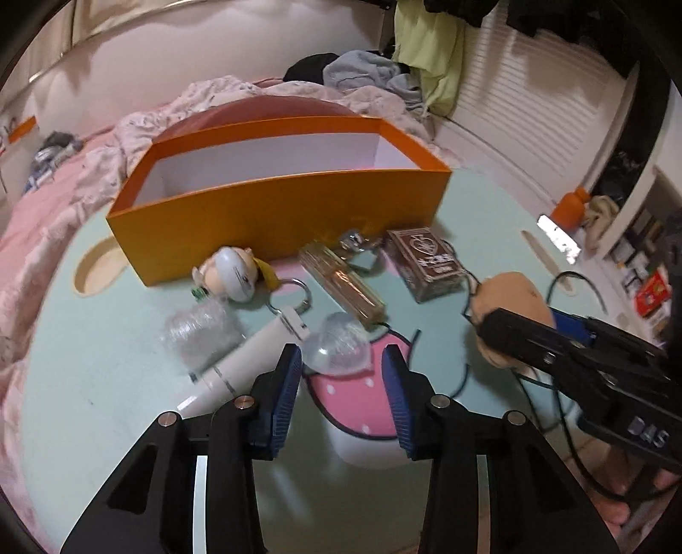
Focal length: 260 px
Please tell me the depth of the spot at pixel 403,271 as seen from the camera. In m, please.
Looks like 0.180 m.

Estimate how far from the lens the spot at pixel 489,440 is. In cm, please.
Maybe 6.0 cm.

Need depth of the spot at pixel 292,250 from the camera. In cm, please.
The spot at pixel 292,250 sits about 18.3 cm away.

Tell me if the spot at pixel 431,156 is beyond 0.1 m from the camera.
Yes.

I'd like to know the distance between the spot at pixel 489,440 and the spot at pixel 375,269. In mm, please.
It's about 143 mm.

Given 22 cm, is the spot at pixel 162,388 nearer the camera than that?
Yes.

